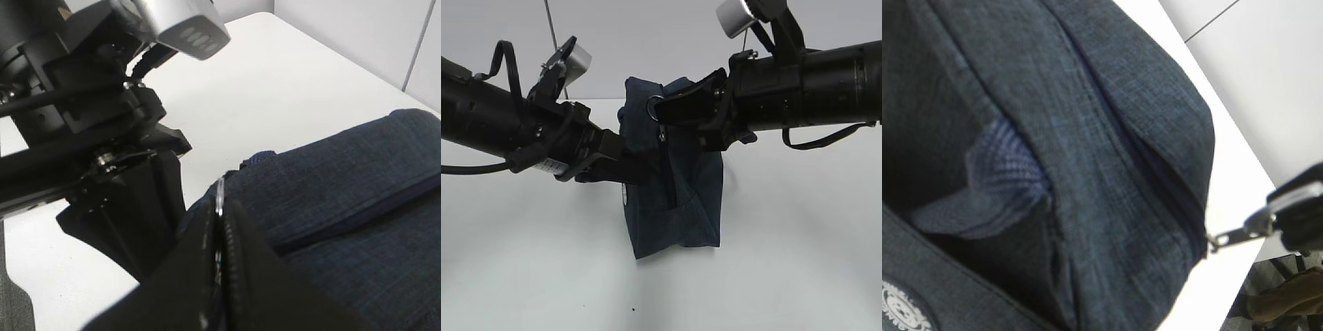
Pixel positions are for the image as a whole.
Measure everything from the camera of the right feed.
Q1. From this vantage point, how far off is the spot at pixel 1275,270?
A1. approximately 126.0 cm

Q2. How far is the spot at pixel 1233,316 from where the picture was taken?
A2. approximately 108.0 cm

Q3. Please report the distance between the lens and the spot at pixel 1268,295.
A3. approximately 107.4 cm

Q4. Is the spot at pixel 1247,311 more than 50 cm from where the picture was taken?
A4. yes

